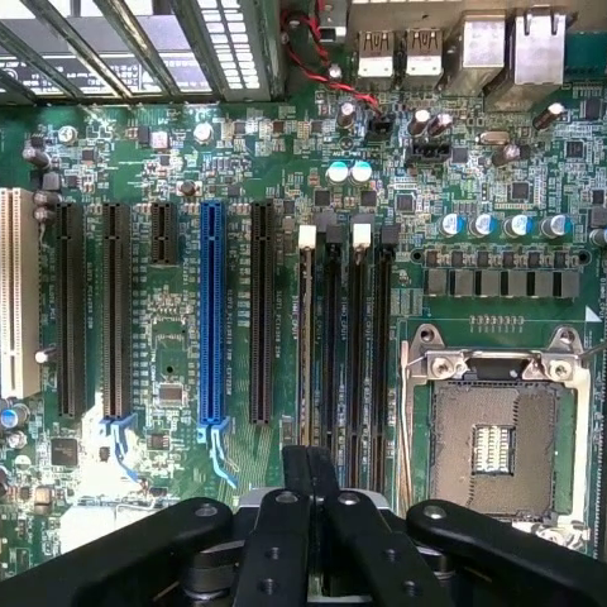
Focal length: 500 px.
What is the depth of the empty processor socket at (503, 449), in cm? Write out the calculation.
Actual size ≈ 5.1 cm
Opposite edges: (431, 448), (555, 451)
Size in pixels = √((555 - 431)² + (451 - 448)²) = 124 px
Depth = focal length × actual size / size in pixels = 500 × 5.1 / 124 = 20.6 cm
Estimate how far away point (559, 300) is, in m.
0.20
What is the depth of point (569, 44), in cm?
18.6
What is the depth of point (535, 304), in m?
0.20
